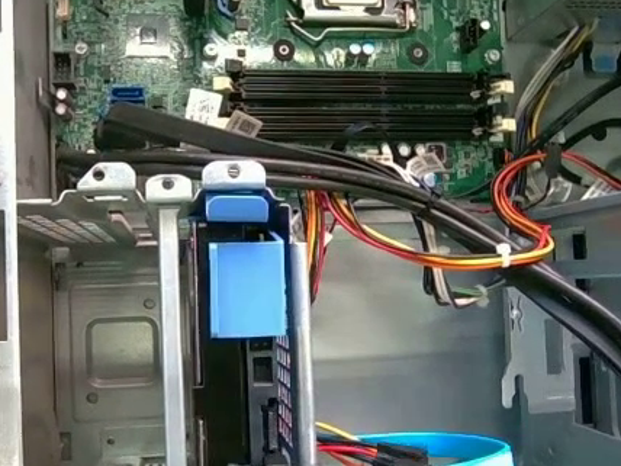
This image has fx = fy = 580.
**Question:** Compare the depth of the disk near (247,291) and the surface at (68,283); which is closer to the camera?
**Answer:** disk near (247,291)

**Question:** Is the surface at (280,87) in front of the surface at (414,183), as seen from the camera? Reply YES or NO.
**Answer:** NO

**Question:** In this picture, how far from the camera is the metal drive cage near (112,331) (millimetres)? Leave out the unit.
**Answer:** 291

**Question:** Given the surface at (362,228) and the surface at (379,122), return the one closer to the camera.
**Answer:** surface at (362,228)

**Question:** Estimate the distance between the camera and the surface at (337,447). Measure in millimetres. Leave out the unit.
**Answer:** 177

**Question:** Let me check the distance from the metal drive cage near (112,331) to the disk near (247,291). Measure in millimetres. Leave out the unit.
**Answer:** 166

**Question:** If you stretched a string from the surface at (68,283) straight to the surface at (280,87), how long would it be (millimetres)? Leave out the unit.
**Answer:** 151

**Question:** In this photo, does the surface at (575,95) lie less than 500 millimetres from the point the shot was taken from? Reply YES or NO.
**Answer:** YES

